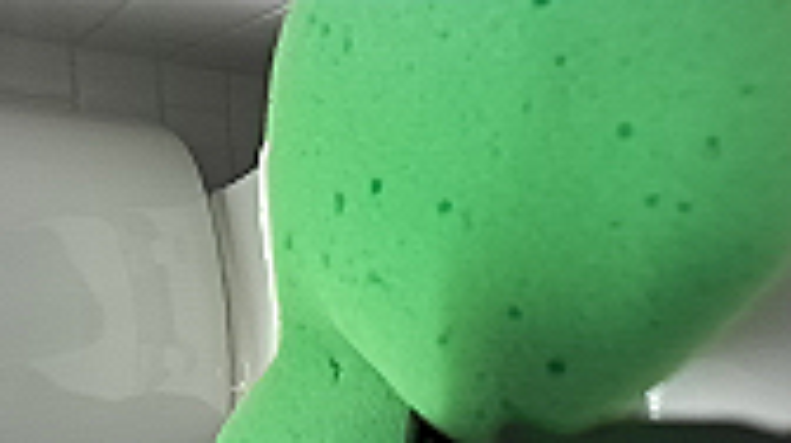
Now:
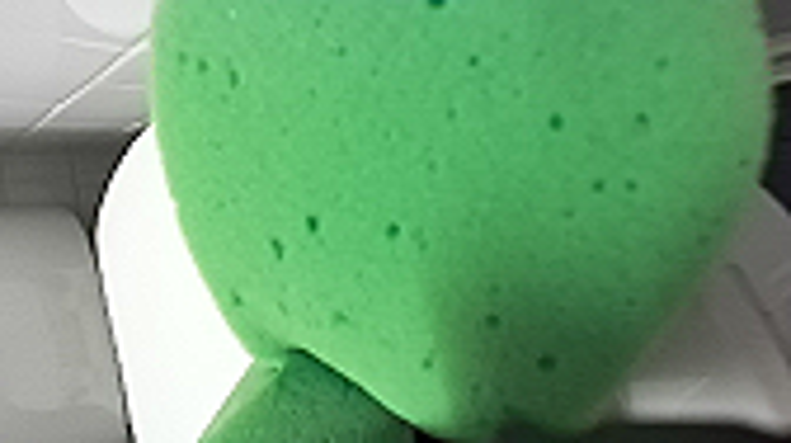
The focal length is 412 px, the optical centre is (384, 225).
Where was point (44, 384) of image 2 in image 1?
[122, 364]
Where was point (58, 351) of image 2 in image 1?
[143, 319]
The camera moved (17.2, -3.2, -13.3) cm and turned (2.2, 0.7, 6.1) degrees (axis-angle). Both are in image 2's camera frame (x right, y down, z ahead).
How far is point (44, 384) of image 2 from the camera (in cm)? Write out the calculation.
Match in image 1: (122, 364)
Lens distortion: small
Without the rotation = (122, 364) rotated by (-2.2, -0.7, -6.1) degrees = (128, 411)
Disparity in x = 128 − 44 = 84 px
Pixels from centre = 128 − 384 = -256 px
Depth = (focal length × move right − pixels from centre × move ahead) ÷ disparity = (412 × 17.2 − (-256) × (-13.3)) ÷ 84 = (7086.4 − 3404.8) ÷ 84 = 3681.6 ÷ 84 = 43.8 cm
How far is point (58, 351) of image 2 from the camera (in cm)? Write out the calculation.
Match in image 1: (143, 319)
Lens distortion: small
Without the rotation = (143, 319) rotated by (-2.2, -0.7, -6.1) degrees = (146, 362)
Disparity in x = 146 − 58 = 88 px
Pixels from centre = 146 − 384 = -238 px
Depth = (focal length × move right − pixels from centre × move ahead) ÷ disparity = (412 × 17.2 − (-238) × (-13.3)) ÷ 88 = (7086.4 − 3165.4) ÷ 88 = 3921 ÷ 88 = 44.6 cm
